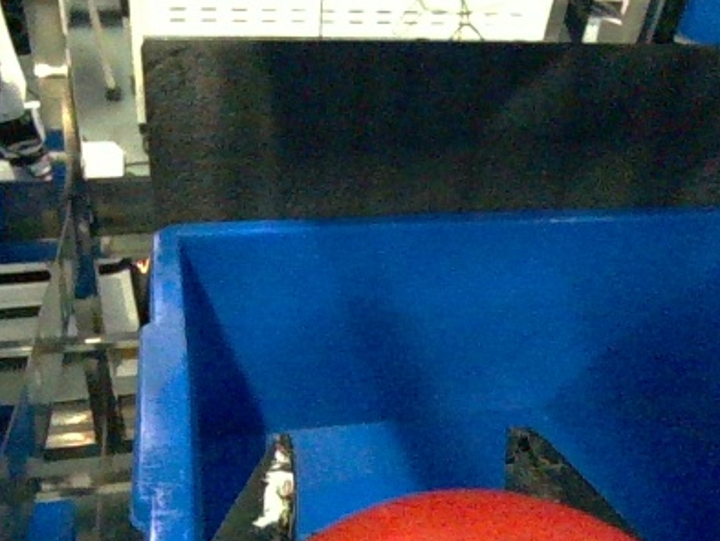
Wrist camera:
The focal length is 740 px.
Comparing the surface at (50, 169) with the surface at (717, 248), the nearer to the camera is the surface at (717, 248).
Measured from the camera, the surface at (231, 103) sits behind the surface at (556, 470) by 36.8 cm.
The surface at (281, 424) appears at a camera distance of 54.2 cm.
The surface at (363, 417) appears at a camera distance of 55.6 cm.
